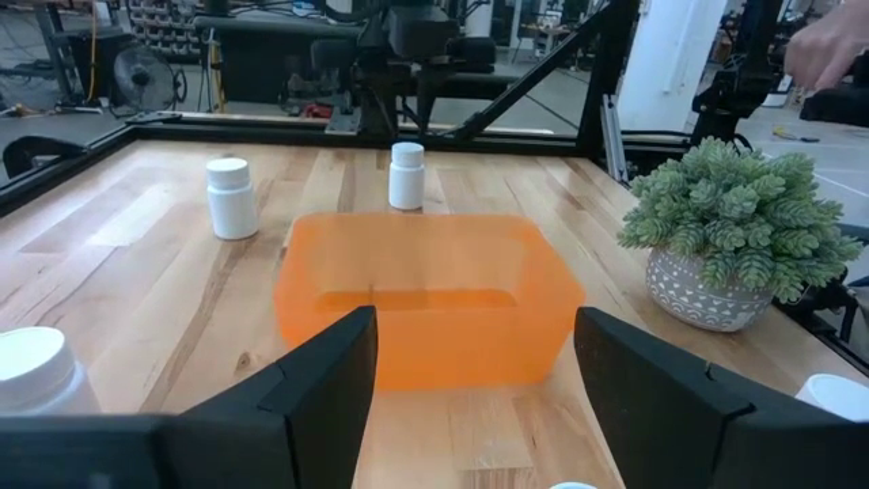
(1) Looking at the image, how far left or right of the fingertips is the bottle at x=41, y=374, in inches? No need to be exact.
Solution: left: 7 in
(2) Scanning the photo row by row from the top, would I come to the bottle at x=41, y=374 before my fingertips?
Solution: no
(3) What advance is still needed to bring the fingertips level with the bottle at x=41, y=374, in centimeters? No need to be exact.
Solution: 7 cm
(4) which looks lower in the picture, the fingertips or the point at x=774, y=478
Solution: the point at x=774, y=478
